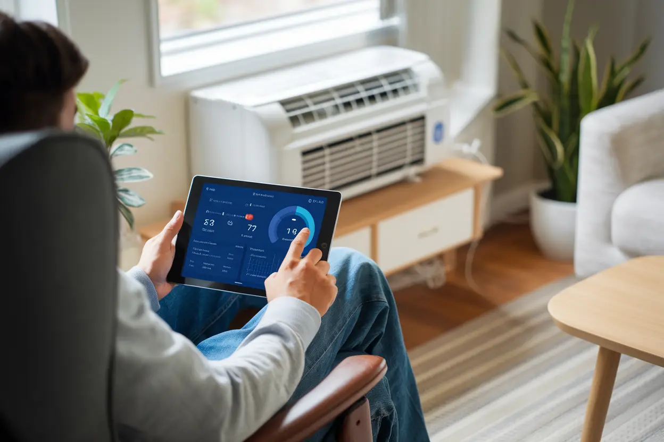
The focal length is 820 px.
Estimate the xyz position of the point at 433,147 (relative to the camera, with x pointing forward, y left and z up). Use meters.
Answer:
(2.56, -0.32, 0.23)

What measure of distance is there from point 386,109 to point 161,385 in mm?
1636

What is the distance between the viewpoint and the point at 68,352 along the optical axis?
0.70m

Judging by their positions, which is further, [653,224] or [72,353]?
[653,224]

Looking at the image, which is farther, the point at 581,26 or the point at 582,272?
the point at 581,26

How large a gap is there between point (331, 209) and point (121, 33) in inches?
41.7

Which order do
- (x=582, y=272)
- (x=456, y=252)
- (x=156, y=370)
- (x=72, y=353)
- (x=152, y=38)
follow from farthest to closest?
(x=456, y=252) > (x=582, y=272) > (x=152, y=38) > (x=156, y=370) > (x=72, y=353)

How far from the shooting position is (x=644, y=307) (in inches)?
63.5

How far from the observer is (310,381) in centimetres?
125

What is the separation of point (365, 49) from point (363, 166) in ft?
1.59

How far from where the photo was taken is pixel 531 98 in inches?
107

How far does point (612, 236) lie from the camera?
2.37 metres

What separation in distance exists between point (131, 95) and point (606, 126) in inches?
52.3

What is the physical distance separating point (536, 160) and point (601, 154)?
95 cm

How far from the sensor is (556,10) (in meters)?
3.15

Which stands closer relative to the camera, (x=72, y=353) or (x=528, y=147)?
(x=72, y=353)

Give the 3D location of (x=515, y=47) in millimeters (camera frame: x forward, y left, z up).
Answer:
(2998, -674, 639)

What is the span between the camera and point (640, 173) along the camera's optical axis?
239 centimetres

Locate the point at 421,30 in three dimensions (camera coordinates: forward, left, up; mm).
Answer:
(2730, -299, 637)

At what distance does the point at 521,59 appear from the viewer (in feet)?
9.91

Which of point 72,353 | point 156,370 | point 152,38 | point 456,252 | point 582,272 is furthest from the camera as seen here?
point 456,252

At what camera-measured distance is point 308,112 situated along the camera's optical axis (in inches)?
88.1

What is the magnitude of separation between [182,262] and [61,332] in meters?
0.66
